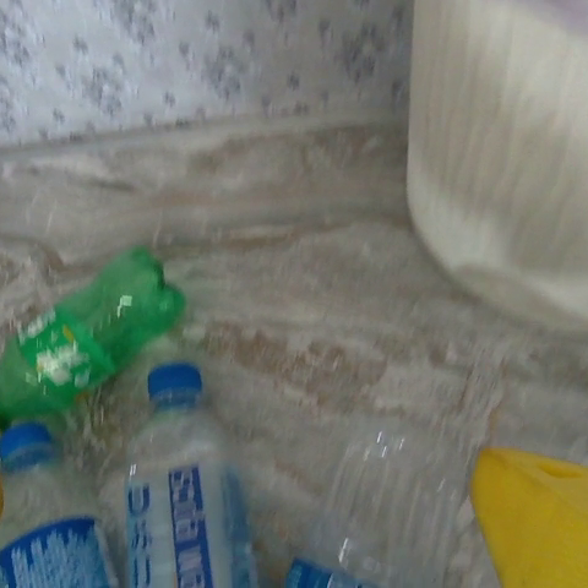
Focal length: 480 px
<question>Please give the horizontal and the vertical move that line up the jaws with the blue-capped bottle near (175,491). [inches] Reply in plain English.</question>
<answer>The planar move that aligns the end effector with the blue-capped bottle near (175,491) is 1in left and 4in down.</answer>
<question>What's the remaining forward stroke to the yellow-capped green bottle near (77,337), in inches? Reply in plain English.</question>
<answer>The approach-axis offset between the TCP and the yellow-capped green bottle near (77,337) is 7in.</answer>
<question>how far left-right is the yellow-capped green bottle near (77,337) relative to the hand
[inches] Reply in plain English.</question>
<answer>Lining my fingers up with the yellow-capped green bottle near (77,337) takes a sideways move of 4in left.</answer>
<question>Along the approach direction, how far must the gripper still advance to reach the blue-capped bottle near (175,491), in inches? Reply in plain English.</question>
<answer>The forward offset of the blue-capped bottle near (175,491) from the gripper's fingertips along the approach axis is 4in.</answer>
